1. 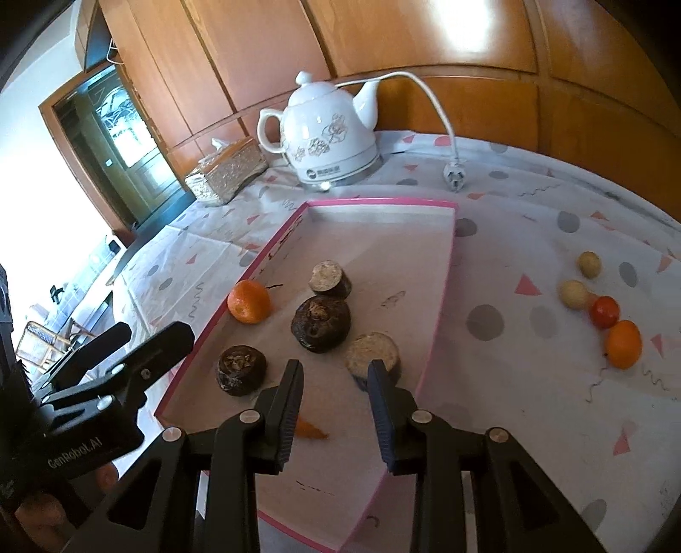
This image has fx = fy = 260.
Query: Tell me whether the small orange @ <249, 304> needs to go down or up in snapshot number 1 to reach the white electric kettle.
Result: up
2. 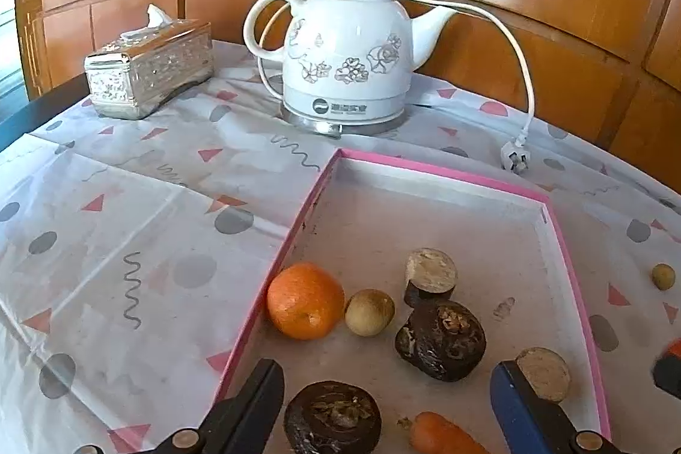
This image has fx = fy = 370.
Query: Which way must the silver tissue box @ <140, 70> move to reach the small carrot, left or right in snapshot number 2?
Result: right
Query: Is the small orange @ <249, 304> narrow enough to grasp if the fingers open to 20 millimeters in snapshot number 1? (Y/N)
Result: N.
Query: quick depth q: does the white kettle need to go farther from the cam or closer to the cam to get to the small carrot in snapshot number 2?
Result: closer
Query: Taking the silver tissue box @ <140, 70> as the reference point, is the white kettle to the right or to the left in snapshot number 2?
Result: right
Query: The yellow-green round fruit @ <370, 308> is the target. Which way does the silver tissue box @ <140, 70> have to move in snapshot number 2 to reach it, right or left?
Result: right
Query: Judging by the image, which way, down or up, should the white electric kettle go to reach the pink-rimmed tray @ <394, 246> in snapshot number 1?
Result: down
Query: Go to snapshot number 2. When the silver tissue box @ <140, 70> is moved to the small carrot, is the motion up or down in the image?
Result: down
